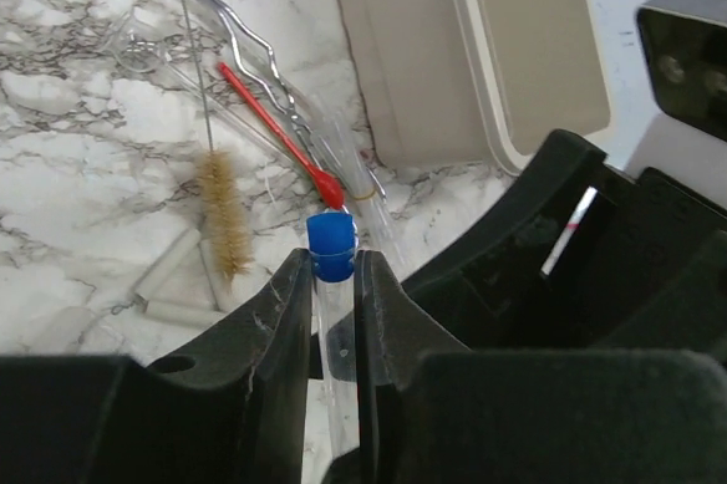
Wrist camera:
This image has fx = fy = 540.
**Question:** Longest visible extent of the blue cap? Tell me briefly.
**Answer:** My estimate is 1.8 cm.

**Question:** How wide should I open the fingers to get around the blue cap? Tell me briefly.
**Answer:** That'd be about 1.2 cm.

**Question:** i need the depth for the blue cap
Tell me briefly.
**Answer:** Maybe 14.2 cm.

